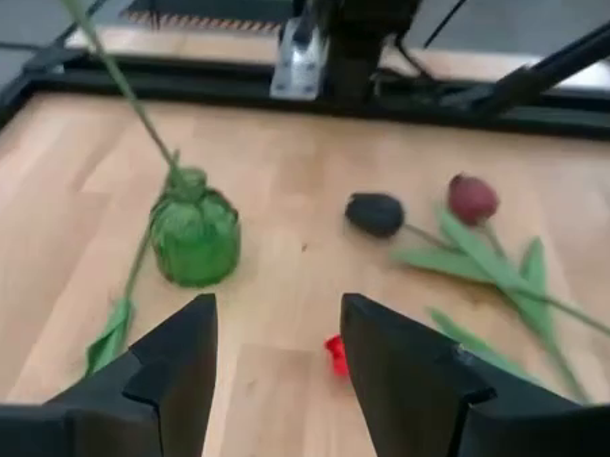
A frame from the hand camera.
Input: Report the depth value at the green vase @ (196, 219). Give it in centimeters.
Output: 30.6
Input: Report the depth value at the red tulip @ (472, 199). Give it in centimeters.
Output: 35.7
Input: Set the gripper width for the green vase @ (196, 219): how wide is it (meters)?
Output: 0.065
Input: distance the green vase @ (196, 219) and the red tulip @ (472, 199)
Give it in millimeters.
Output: 227
